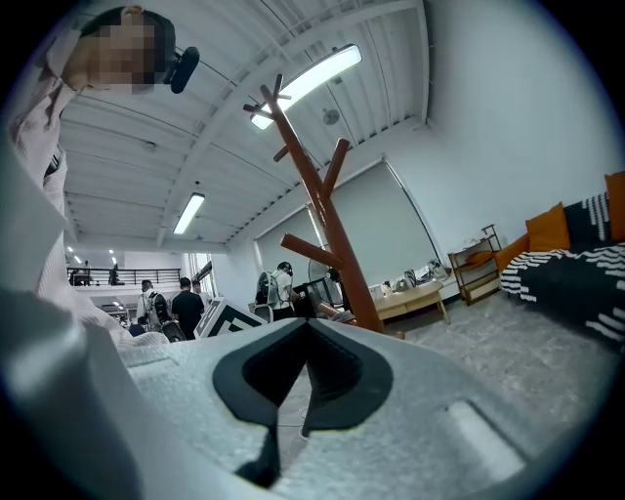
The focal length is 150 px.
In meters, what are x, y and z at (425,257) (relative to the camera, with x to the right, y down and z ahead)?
(1.757, 0.149, 1.957)

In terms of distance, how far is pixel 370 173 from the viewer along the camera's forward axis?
2.427m

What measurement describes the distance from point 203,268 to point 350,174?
5.371m

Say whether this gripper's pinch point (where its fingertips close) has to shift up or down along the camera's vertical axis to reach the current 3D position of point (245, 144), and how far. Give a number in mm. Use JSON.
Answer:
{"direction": "up", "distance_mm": 1433}

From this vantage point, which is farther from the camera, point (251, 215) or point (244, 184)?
point (251, 215)

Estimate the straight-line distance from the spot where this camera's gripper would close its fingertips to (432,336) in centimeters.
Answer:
189.7

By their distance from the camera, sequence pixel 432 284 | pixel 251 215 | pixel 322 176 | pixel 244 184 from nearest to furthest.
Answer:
1. pixel 432 284
2. pixel 244 184
3. pixel 322 176
4. pixel 251 215

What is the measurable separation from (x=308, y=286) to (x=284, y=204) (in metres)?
1.822

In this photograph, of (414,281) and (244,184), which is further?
(244,184)

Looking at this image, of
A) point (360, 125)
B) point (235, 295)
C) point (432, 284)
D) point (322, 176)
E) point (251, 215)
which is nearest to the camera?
point (432, 284)

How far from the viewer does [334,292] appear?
2406 mm

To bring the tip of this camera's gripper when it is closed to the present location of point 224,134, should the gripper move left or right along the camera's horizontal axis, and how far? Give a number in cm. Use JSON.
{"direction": "left", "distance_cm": 105.6}

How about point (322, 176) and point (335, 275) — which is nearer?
point (335, 275)

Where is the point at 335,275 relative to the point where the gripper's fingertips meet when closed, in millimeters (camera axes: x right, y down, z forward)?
(304, 301, 1714)

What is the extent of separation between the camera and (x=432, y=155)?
1725 mm

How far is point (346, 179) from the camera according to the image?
2.549m

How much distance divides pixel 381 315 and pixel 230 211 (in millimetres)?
3261

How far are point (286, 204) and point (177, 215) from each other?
2228mm

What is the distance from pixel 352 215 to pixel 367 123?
5.157 feet

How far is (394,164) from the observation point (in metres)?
2.058

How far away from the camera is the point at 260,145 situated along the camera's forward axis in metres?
1.736

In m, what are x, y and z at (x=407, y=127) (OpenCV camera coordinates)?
(1.656, -2.081, 1.856)

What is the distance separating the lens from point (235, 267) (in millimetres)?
3815

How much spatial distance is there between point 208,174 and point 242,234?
6.838ft

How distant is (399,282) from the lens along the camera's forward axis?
2.044 metres

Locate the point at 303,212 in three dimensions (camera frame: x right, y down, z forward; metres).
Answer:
(-0.185, -0.761, 3.116)

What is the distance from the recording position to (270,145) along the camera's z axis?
1.811 m
